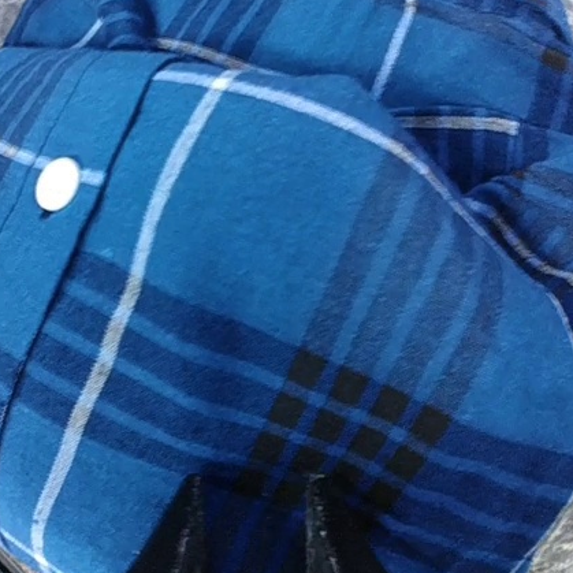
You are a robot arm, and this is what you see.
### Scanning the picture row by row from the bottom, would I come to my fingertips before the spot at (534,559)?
no

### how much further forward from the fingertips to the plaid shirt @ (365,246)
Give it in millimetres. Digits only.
18

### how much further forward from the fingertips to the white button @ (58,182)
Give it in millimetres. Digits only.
39

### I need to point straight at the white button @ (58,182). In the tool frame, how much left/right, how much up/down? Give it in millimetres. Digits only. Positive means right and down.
[-47, -58]

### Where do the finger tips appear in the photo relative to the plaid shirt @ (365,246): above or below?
below

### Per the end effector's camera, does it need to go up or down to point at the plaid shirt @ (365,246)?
up

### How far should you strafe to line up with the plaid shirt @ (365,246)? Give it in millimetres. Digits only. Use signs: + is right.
+21

